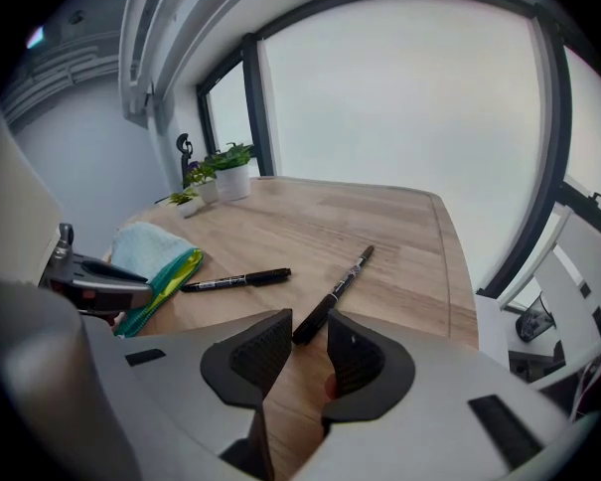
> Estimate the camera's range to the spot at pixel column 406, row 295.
~12.1 cm.
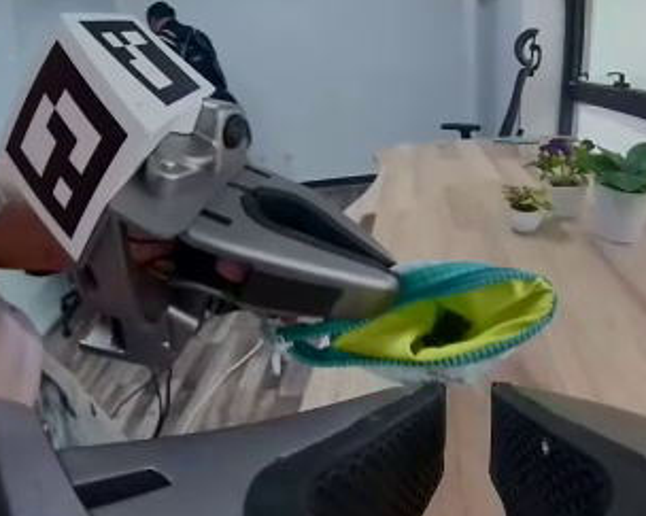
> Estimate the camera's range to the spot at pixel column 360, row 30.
~239.3 cm.
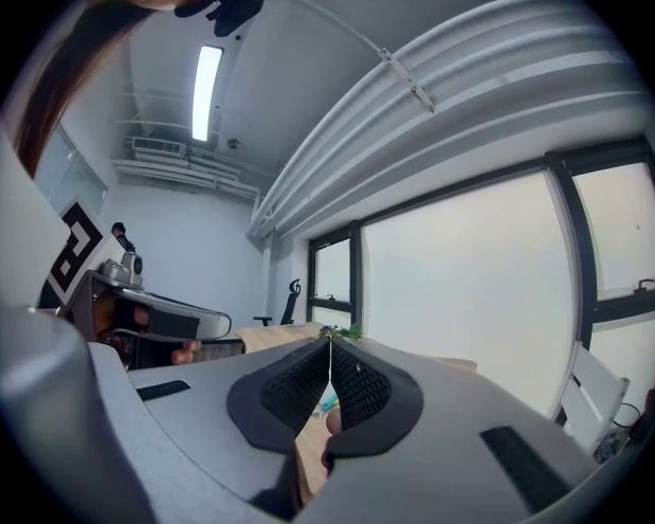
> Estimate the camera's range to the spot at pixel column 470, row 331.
~76.2 cm.
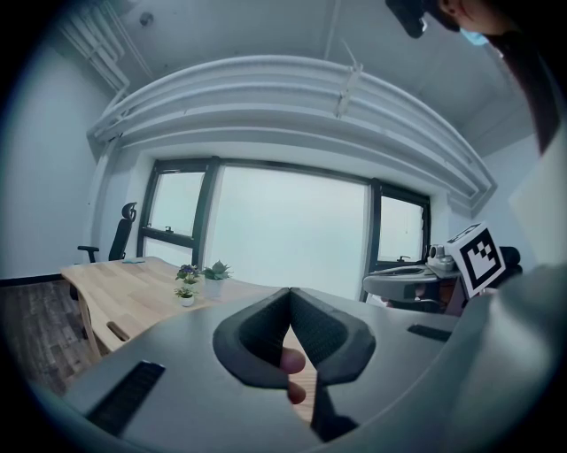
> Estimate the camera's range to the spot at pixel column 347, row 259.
~123.9 cm.
